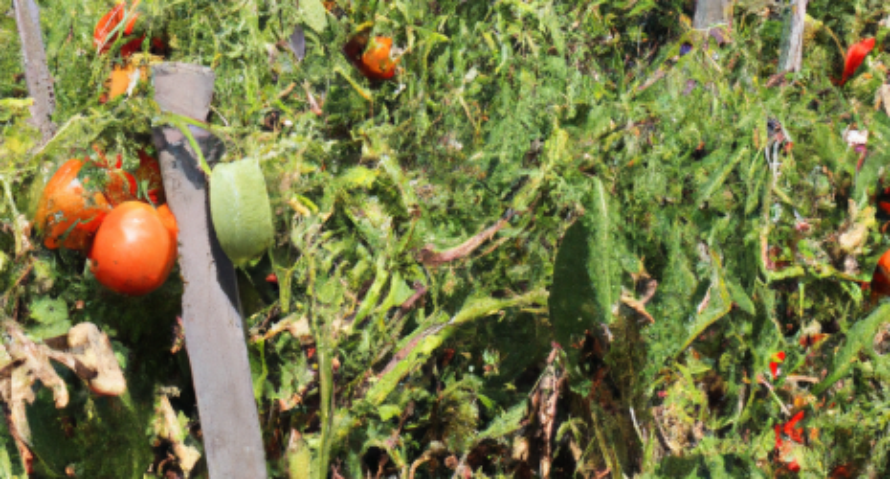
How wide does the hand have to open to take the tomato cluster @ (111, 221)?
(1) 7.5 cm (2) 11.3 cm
2

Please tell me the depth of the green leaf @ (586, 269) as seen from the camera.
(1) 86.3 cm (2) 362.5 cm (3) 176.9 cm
1

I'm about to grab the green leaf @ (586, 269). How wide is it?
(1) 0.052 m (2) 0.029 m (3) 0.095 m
1

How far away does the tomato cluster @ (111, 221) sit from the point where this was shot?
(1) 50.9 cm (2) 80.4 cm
2

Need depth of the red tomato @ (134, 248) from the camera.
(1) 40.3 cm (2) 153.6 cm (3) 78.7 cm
3

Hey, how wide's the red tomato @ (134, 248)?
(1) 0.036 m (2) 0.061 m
2

